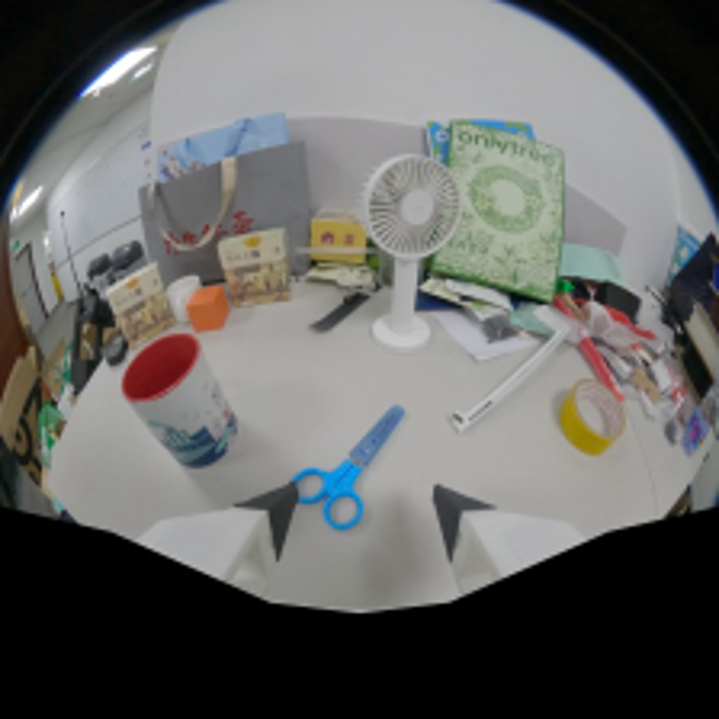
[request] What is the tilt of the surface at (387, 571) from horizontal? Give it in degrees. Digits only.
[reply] 0
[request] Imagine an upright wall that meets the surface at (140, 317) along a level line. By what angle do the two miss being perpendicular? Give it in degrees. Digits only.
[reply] 88
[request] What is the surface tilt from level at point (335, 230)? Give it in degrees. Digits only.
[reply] 87
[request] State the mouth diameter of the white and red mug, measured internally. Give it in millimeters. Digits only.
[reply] 77
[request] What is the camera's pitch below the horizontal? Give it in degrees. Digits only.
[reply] 42
